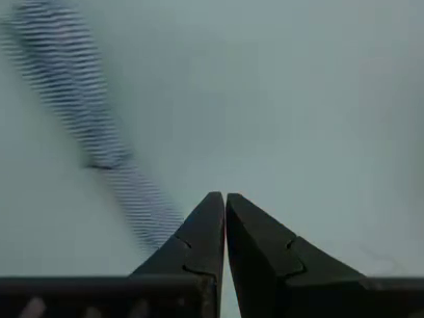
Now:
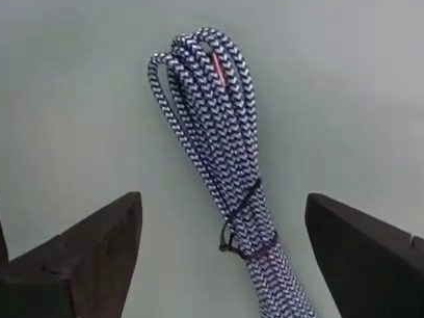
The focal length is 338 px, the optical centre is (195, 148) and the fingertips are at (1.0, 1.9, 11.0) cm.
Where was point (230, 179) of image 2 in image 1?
[83, 114]
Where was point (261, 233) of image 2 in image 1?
[118, 152]
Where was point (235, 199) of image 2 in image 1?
[90, 128]
